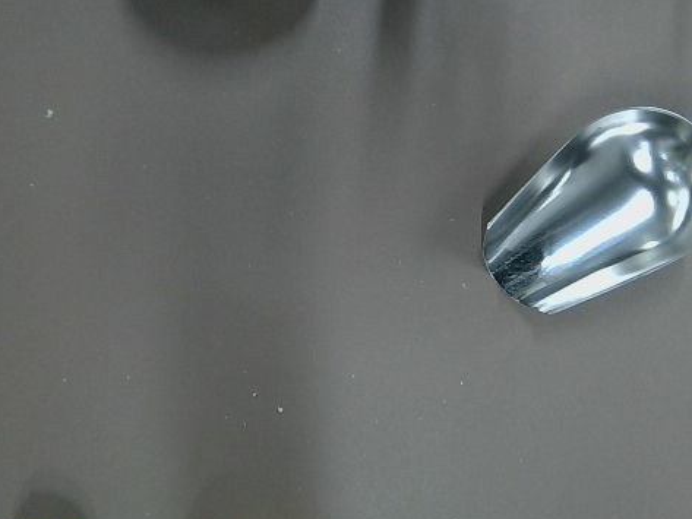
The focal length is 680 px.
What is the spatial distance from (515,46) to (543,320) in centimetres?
18.4

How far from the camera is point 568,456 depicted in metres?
0.44

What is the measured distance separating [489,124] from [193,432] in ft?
0.91

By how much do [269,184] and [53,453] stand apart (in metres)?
0.22

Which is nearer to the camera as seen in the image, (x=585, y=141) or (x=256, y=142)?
(x=585, y=141)

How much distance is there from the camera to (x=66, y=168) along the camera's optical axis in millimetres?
451

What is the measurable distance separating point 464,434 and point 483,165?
0.18 m

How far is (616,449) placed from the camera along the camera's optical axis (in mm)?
437

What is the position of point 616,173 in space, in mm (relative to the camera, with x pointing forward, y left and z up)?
(411, -167, 53)

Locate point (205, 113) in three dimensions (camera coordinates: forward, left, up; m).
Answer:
(0.449, 0.093, 0.097)

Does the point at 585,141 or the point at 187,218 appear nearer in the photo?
the point at 585,141

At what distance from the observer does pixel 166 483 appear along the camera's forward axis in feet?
1.46

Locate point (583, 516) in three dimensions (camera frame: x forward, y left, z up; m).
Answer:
(0.437, -0.152, -0.165)

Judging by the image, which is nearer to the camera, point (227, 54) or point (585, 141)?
point (585, 141)

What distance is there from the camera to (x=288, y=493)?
0.44m

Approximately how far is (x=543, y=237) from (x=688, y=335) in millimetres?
119

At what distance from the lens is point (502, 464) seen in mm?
439

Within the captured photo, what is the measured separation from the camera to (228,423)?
17.53 inches

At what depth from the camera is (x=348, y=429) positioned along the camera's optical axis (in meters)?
0.44

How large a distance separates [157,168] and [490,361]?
9.96 inches

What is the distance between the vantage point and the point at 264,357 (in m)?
0.45
